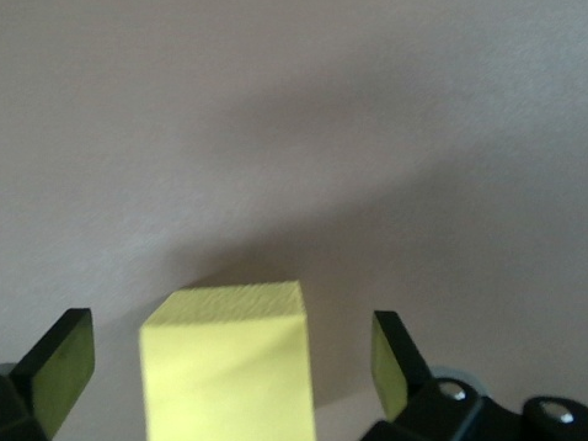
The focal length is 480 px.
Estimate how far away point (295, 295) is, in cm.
20.3
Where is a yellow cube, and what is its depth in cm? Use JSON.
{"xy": [225, 361], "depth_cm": 17.1}
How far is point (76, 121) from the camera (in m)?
0.237
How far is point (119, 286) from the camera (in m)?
0.232
